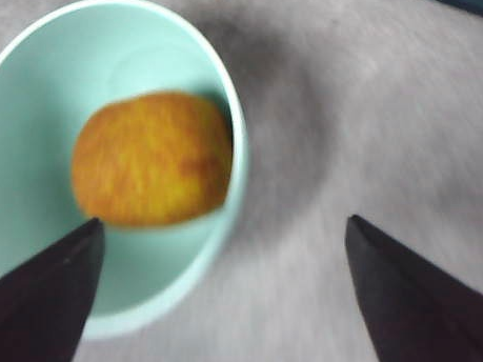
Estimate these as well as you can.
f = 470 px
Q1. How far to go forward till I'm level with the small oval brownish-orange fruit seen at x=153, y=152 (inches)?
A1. Estimated 2.2 in.

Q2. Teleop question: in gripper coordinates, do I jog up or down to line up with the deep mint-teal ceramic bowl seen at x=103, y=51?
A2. The gripper should go up.

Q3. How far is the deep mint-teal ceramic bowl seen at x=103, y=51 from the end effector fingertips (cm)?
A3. 11.9 cm away.

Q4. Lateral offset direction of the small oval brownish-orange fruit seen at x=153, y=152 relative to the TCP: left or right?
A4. I'd say left.

